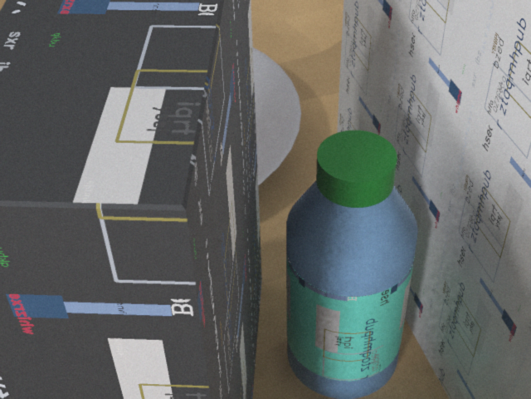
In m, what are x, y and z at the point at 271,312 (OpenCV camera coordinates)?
(0.003, 0.057, 0.404)

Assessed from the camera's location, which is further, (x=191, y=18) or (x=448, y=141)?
(x=448, y=141)

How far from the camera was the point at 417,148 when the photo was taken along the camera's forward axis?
335 millimetres

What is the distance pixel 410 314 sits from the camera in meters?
0.390

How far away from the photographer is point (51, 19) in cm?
21.1

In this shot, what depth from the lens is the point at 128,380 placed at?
0.666 ft

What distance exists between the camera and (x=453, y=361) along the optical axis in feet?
1.150

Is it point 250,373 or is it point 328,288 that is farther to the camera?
point 250,373

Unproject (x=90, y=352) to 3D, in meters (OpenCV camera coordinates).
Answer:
(-0.043, 0.037, 0.195)

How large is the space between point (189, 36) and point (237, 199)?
80 mm

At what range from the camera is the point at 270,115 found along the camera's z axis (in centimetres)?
49.7

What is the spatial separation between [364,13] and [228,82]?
14.6cm

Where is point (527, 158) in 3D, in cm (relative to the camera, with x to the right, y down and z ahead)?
(8.3, -1.3, 25.4)

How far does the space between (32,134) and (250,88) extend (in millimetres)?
146

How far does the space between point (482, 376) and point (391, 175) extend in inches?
3.74

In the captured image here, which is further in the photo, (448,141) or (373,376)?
(373,376)

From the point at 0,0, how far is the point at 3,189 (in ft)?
1.702

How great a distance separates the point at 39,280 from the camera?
17.7 centimetres

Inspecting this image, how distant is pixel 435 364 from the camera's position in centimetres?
37.3

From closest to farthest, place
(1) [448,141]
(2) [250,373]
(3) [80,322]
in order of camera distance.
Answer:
(3) [80,322]
(1) [448,141]
(2) [250,373]

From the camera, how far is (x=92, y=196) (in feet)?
0.530

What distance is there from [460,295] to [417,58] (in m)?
0.098

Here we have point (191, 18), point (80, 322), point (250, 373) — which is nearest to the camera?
point (80, 322)
